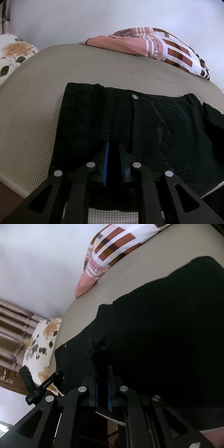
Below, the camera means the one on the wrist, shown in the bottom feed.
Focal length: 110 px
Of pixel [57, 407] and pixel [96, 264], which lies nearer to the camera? pixel [57, 407]
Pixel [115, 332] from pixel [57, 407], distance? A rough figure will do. ~153 mm
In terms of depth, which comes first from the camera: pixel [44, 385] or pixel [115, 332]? pixel [115, 332]
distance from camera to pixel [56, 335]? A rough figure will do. ~728 mm
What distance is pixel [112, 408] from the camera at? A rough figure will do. ~60 mm
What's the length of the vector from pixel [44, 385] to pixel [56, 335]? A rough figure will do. ~569 mm
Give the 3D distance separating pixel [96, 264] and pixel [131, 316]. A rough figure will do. ~340 mm
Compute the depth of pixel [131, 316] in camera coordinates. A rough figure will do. ~179 mm
